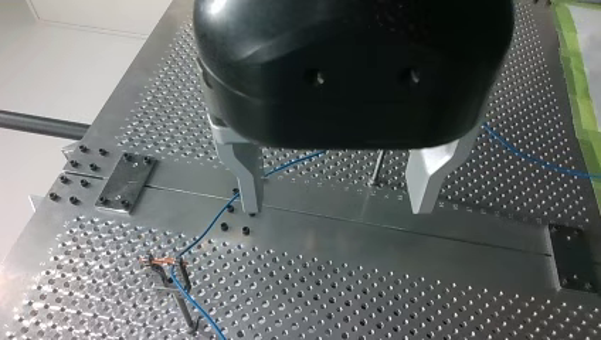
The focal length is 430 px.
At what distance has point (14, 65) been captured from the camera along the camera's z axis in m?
1.76

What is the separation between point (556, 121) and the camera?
750mm

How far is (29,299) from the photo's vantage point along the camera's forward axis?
51.1 centimetres

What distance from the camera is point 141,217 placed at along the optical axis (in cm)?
58.7

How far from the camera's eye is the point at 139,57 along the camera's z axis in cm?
78.8

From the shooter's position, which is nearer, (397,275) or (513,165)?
(397,275)

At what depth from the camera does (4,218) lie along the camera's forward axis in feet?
4.50

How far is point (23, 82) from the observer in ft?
5.61

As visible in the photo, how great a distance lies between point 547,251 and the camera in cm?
59.1

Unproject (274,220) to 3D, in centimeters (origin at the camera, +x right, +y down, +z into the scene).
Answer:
(-4.3, 5.1, 59.6)

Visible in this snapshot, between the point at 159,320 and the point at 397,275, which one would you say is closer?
the point at 159,320

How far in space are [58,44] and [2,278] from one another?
1662mm

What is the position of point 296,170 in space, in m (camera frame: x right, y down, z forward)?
(-0.013, -0.019, 0.652)

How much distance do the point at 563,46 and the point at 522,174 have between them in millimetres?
398

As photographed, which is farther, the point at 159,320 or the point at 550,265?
the point at 550,265

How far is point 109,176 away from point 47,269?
0.15m

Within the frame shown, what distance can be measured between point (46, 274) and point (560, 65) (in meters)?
0.94

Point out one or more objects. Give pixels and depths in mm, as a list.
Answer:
- counter [397,282]: 551 mm
